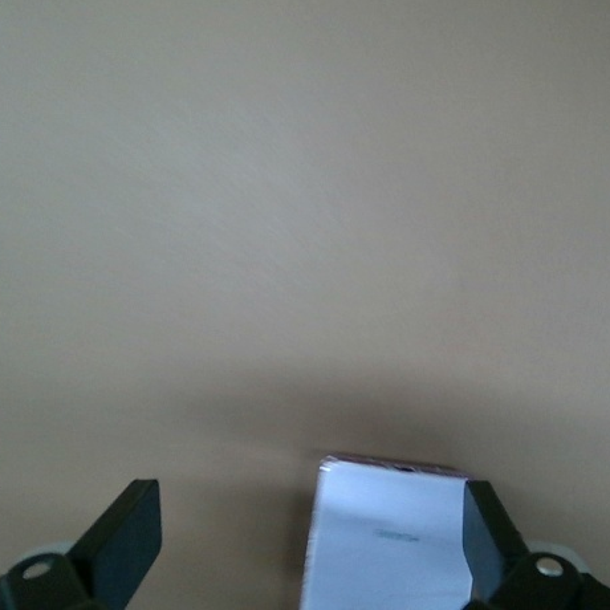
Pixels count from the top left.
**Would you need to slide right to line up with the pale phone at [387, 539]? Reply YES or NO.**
YES

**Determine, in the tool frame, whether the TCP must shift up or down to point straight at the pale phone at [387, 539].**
down

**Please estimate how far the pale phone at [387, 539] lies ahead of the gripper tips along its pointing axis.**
~1.2 in

